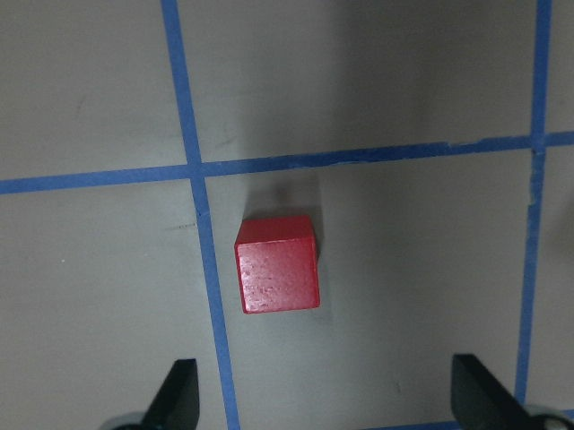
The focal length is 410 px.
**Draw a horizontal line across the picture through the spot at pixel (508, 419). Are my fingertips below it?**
No

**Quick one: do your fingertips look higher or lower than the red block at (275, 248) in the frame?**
Lower

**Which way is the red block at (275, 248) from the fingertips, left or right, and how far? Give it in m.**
Left 0.020 m

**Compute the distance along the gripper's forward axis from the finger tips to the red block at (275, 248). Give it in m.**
About 0.063 m

